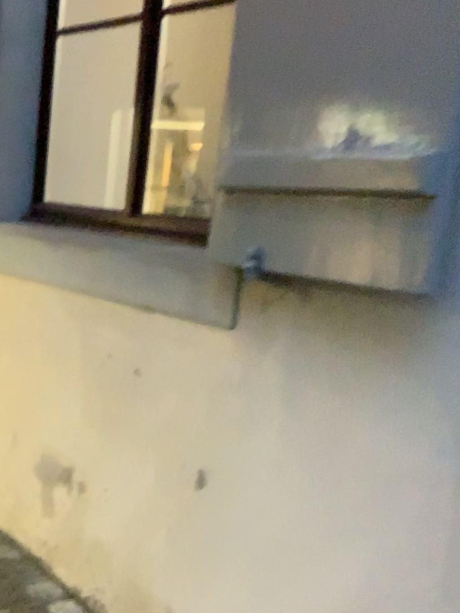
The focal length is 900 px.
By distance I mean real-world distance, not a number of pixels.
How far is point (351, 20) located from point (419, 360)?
2.09ft

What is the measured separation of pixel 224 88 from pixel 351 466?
2.86ft

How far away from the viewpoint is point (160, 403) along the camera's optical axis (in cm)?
225

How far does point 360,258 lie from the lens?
166cm

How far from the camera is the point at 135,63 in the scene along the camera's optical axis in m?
2.92

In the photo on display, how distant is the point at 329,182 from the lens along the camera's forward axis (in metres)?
1.69

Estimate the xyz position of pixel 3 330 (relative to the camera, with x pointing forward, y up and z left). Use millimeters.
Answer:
(2916, -79, 738)

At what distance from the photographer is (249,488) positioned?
2.00 m

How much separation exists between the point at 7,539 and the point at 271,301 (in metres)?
1.40

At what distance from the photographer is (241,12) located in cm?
196

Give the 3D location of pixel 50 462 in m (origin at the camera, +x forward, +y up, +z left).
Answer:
(2.68, -0.47, 0.54)

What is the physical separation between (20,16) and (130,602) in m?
1.93

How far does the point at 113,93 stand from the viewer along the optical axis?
11.0 ft

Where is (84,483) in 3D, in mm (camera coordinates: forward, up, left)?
(2528, -503, 414)

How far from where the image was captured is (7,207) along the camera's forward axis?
10.2 ft

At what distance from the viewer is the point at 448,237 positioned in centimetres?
157
